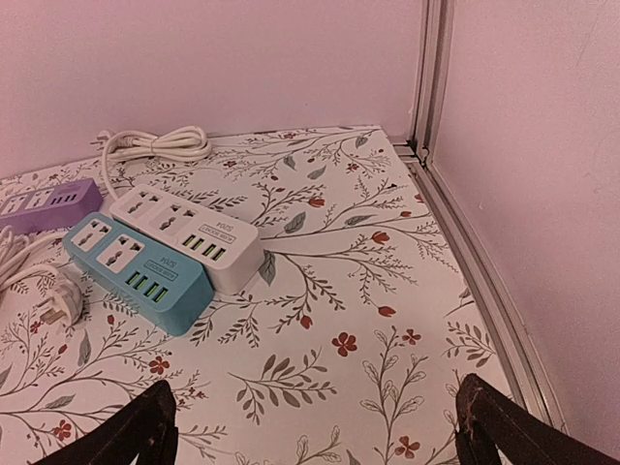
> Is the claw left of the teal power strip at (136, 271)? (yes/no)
no
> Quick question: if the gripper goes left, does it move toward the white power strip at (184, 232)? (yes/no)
yes
